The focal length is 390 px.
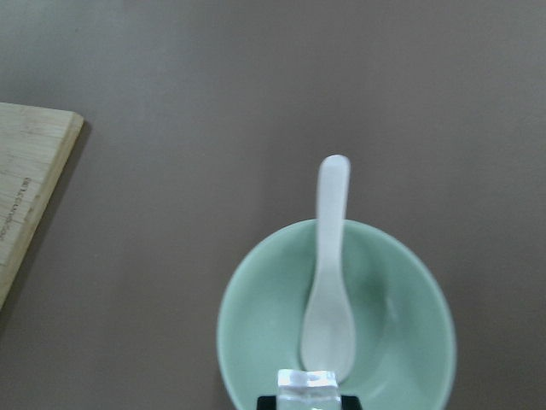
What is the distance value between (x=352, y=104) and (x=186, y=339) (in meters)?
0.236

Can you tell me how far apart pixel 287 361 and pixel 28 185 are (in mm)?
338

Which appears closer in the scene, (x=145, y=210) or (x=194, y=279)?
(x=194, y=279)

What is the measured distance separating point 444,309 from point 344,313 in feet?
0.238

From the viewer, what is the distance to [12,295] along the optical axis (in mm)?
404

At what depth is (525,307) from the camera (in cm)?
24.3

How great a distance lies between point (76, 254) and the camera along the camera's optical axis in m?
0.390

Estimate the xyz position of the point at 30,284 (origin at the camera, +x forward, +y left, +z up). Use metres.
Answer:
(0.400, 0.248, -0.082)

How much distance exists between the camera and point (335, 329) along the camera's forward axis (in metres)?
0.269

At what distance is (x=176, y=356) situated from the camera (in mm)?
317

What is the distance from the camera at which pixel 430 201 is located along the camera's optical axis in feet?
0.928

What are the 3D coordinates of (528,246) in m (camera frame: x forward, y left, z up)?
(0.252, -0.163, -0.027)

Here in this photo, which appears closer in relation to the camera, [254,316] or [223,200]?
[254,316]

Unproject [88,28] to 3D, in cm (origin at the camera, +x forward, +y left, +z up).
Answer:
(50.2, 23.7, 22.3)

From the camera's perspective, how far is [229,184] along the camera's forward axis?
1.148ft

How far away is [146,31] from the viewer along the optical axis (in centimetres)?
45.8

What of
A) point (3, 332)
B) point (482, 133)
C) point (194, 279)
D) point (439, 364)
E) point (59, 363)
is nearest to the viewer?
point (439, 364)

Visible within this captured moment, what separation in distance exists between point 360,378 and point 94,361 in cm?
23.1

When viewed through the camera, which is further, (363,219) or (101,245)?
(101,245)

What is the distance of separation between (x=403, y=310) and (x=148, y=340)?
21.1 cm

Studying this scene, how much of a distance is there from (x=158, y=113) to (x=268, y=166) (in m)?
0.148

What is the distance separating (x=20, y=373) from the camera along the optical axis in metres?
0.369

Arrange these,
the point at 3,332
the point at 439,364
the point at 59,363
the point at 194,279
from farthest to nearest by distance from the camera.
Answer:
the point at 3,332 → the point at 59,363 → the point at 194,279 → the point at 439,364
